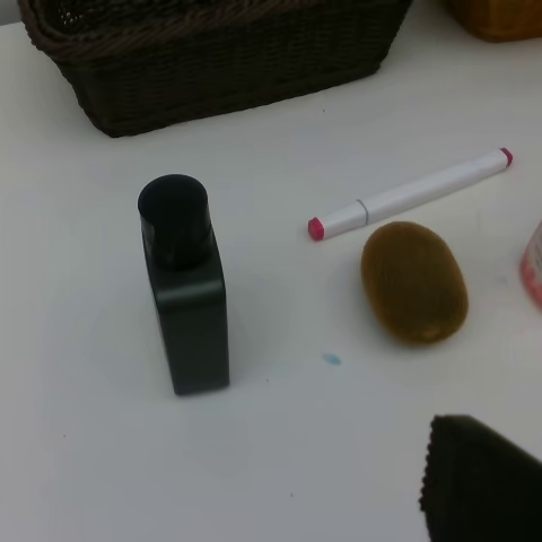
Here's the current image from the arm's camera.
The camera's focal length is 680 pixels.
Is the closest approach of the TCP's axis to the pump bottle at 183,294 within 3 centimetres? Answer yes or no.
Answer:
no
The kiwi at 412,280 — how far ahead of the fingertips along the approach axis? Tell me briefly.
Answer:
26 centimetres in the pointing direction.
Tell me the sideways offset of the kiwi at 412,280 relative to the end effector. Tell me briefly.
Answer:
13 centimetres right, more or less.
How far does the arm still need to advance before the fingertips are even with the pump bottle at 183,294? Tell me briefly.
Answer:
The pump bottle at 183,294 is 19 centimetres ahead.
